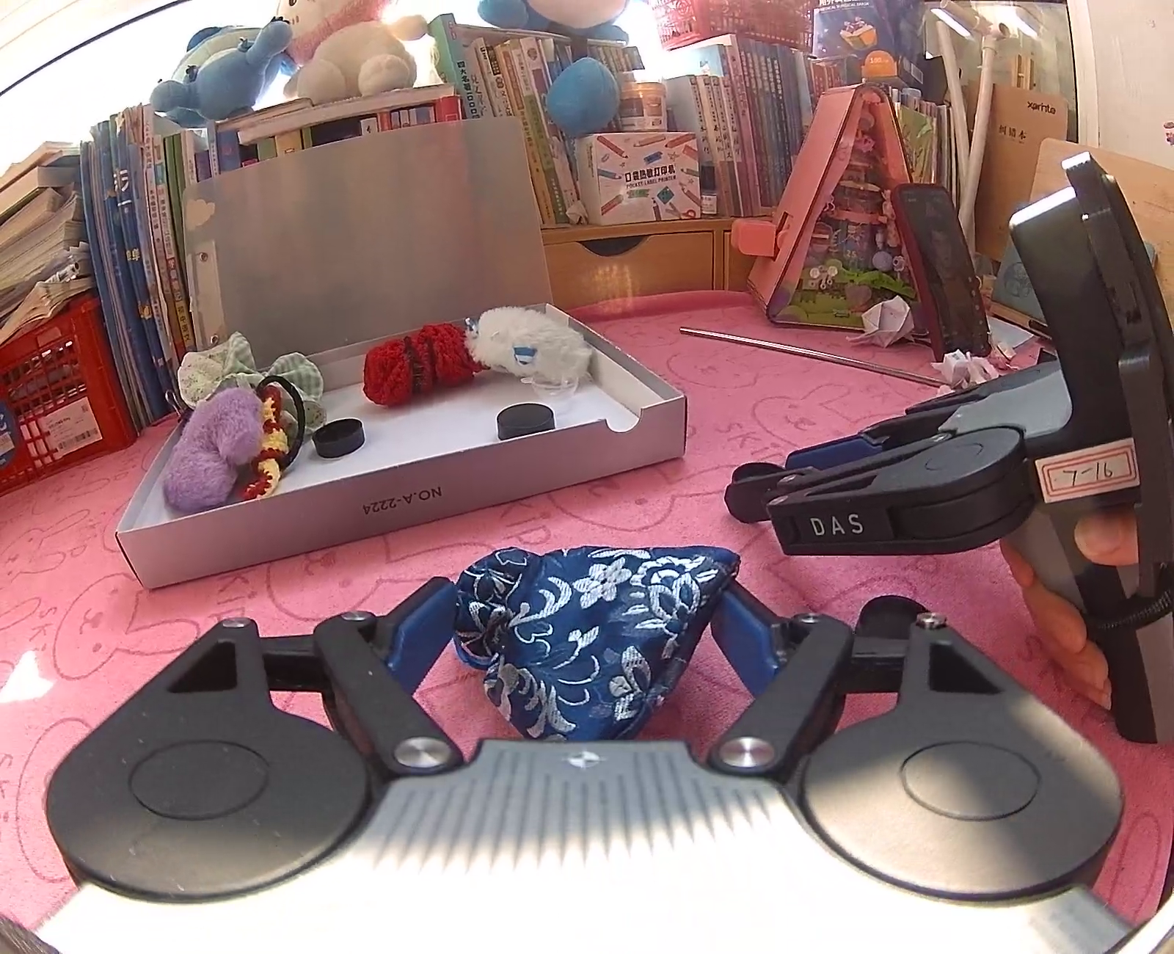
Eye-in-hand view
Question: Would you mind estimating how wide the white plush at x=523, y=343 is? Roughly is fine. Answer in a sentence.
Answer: The physical width of the white plush at x=523, y=343 comes out to 2 inches.

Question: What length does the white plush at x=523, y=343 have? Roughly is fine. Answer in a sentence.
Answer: The estimate for the length of the white plush at x=523, y=343 is 3 inches.

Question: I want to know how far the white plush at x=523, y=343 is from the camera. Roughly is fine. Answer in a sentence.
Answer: The white plush at x=523, y=343 is at a depth of 14 inches.

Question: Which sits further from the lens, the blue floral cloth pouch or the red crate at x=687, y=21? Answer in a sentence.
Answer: Of the red crate at x=687, y=21 and the blue floral cloth pouch, the one with the larger depth is the red crate.

